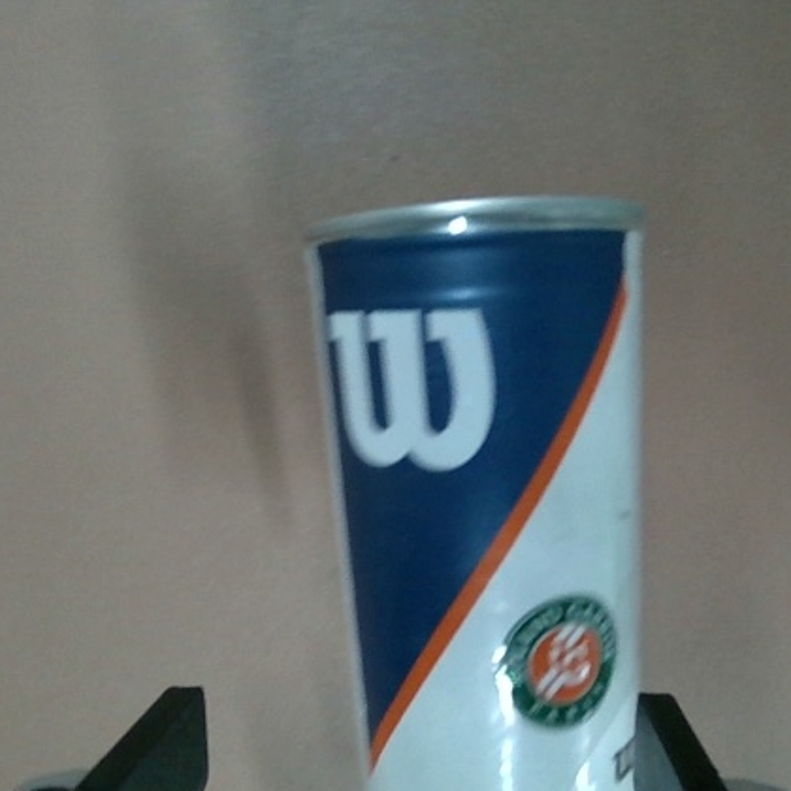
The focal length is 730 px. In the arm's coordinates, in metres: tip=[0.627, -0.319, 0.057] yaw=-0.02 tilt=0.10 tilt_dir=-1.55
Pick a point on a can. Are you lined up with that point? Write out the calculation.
Can: at (481, 321)
Where the gripper would land: (421, 736)
Error right in the picture ≈ 0.015 m
Error up in the picture ≈ 0.091 m
Picture right, in the arm's axes = (cos(yaw), sin(yaw)) = (cos(-0.02), sin(-0.02)) = (1.000, -0.020)
Picture up, in the arm's axes = (-sin(yaw), cos(yaw)) = (0.020, 1.000)
Move = error right × picture right + error up × picture up = 0.015 × (1.000, -0.020) + 0.091 × (0.020, 1.000) = (0.017, 0.091) m
Target = tip + move = (0.627, -0.319) + (0.017, 0.091) = (0.644, -0.228) m
Length of the move = √(0.017² + 0.091²) = 0.093 m
Lined up (within 0.02 m)? 0.093 ≥ 0.02, so no
